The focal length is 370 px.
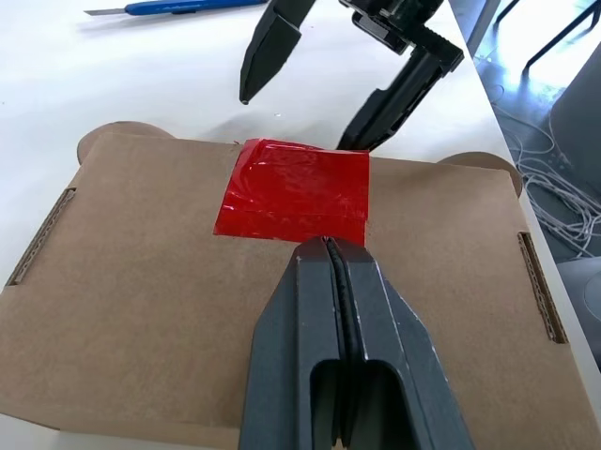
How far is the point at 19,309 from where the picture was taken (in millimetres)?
100

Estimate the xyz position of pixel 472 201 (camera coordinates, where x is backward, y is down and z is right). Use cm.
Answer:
(-12.5, -0.9, 5.9)

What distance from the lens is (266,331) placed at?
6.4 cm

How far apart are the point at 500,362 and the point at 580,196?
122.8 centimetres

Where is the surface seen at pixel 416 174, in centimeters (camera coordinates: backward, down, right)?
(-13.3, -1.9, 4.2)

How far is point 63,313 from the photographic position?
9.9cm

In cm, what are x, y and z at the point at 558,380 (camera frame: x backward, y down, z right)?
(-9.3, 3.9, 6.6)

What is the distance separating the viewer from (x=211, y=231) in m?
0.12

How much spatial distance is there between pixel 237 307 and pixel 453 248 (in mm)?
67

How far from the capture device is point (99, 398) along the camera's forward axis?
84mm

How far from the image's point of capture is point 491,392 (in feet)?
0.30

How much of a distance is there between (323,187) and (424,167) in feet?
0.14

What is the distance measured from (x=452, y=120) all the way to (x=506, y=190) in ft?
0.45

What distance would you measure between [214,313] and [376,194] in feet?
0.21

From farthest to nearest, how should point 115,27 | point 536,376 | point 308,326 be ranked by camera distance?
1. point 115,27
2. point 536,376
3. point 308,326

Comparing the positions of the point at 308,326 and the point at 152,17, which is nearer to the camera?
the point at 308,326

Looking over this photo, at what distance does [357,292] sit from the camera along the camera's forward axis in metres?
0.07

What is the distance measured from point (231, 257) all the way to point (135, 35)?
288 millimetres

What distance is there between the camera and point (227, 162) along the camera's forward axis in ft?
0.44

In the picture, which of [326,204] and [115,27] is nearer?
[326,204]

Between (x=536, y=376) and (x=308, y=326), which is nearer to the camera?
(x=308, y=326)

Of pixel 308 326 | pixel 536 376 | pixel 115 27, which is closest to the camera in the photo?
pixel 308 326

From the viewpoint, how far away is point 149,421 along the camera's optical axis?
0.08 metres
